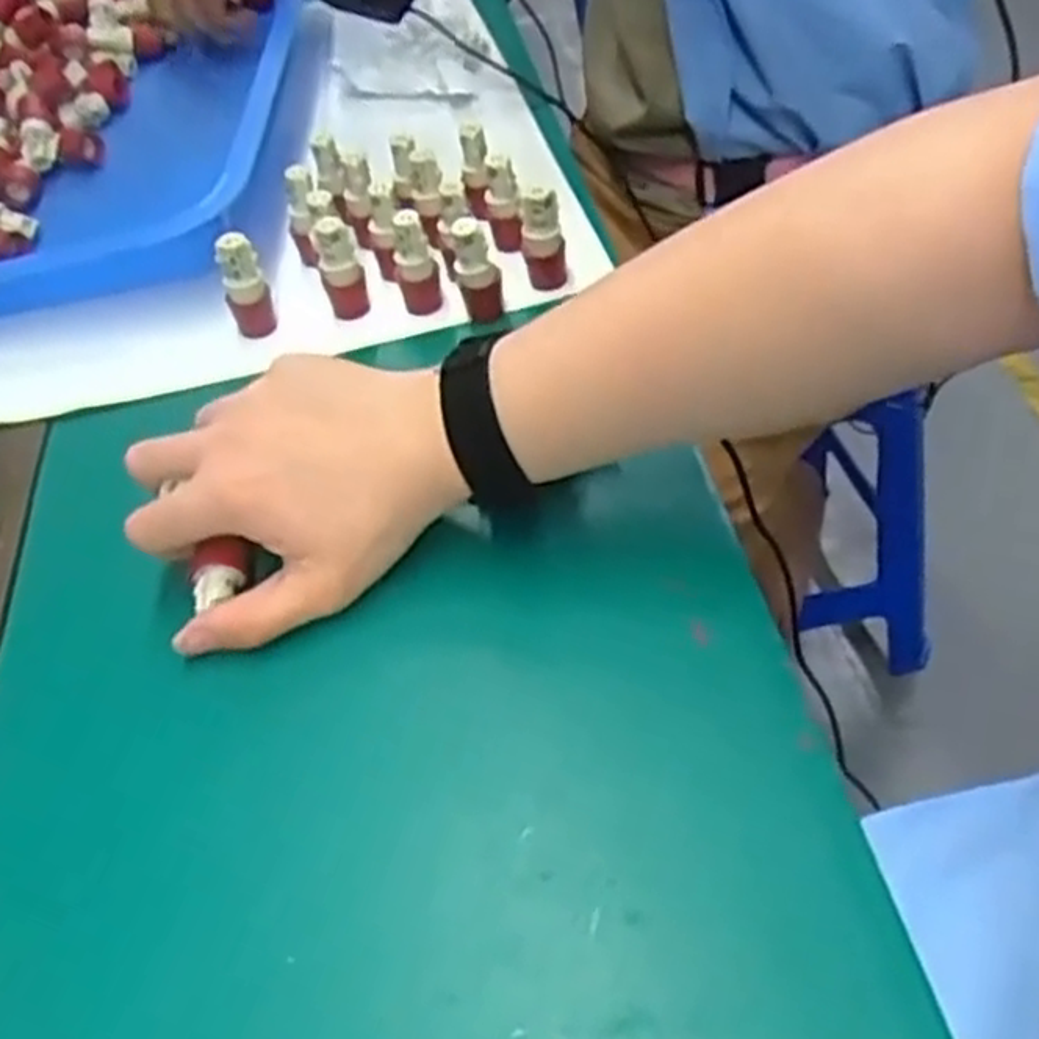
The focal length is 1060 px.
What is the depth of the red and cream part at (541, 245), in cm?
55.3
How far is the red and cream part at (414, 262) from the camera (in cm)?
54.7
